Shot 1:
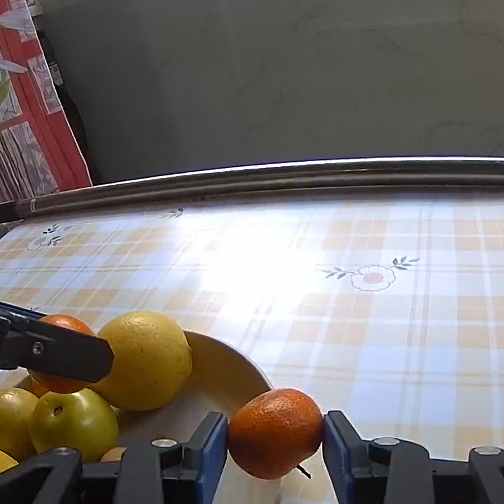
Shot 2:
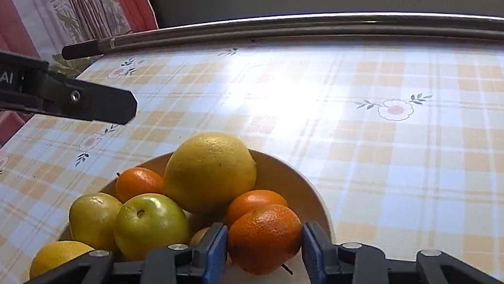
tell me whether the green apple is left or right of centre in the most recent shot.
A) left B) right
A)
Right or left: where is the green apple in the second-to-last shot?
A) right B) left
B)
